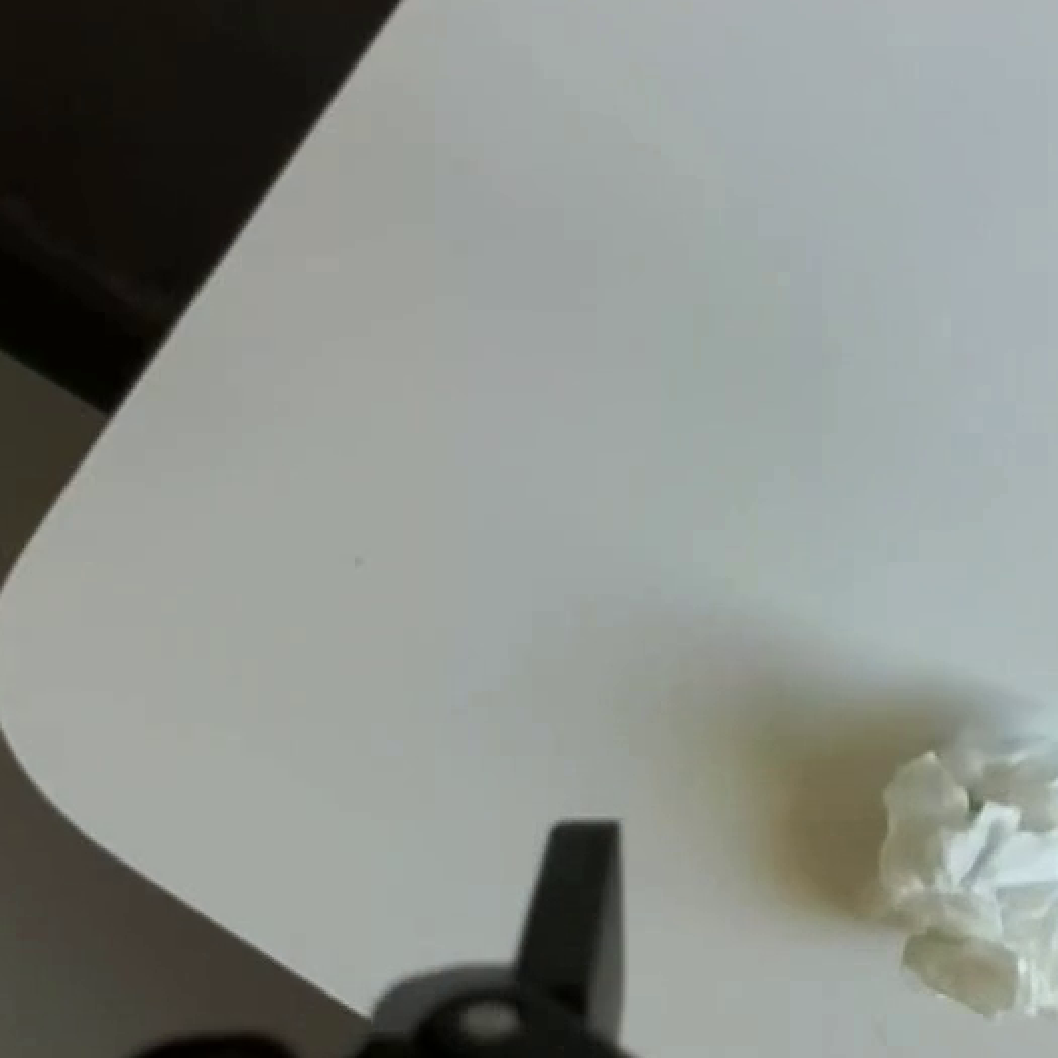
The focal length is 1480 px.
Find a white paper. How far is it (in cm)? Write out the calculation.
Location: (998, 825)
Opposite edges: (983, 1012), (1007, 736)
Span in pixels = sqrt((1007 - 983)^2 + (1012 - 736)^2) = 277 px
Actual span: about 4.5 cm
Depth = focal length * actual span / span in pixels = 1480 * 4.5 / 277 = 24.0 cm
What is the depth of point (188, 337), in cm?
21.4
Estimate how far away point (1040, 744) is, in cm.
23.8
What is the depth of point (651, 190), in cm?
19.8
